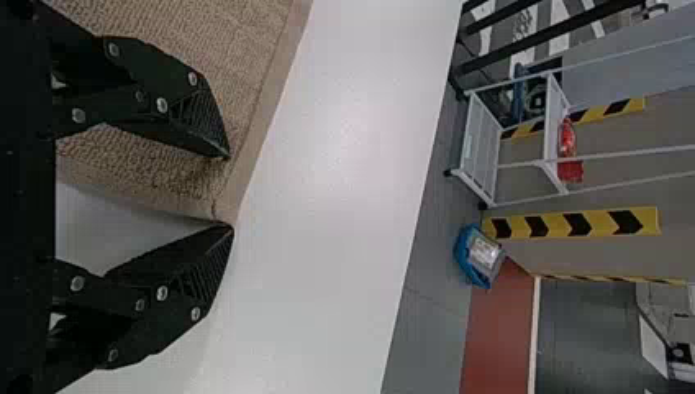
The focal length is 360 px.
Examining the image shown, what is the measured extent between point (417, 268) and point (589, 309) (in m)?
2.730

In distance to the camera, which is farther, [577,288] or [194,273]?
[577,288]

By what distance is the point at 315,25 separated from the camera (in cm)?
26.3

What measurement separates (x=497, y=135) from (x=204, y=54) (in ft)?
7.197

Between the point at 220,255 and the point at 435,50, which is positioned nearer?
the point at 220,255

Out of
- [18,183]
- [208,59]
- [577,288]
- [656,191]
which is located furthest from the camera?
[577,288]

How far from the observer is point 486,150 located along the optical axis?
2034 mm

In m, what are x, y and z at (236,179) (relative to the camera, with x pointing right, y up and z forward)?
(-0.066, 0.009, 0.201)

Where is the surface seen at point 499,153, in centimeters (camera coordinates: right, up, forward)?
(90.5, 26.0, 219.6)

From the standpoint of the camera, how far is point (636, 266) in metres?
1.871

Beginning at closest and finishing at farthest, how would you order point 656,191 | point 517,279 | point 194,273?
point 194,273 < point 656,191 < point 517,279

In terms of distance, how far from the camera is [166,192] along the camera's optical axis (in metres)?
0.177

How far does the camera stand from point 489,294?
6.768ft

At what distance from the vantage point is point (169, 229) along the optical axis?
178mm

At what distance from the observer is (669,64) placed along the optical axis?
1.696 meters

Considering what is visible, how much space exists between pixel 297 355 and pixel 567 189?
6.155 feet

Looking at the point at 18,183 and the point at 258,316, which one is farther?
the point at 258,316

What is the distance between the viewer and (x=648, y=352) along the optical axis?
16.419 ft

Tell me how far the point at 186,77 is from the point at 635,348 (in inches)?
236.99

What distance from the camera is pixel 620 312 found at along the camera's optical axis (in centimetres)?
420.6

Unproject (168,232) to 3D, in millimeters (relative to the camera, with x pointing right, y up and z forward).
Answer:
(-93, -18, 178)

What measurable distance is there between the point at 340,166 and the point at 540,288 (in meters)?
2.824

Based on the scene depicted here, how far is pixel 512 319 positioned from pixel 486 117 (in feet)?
4.132
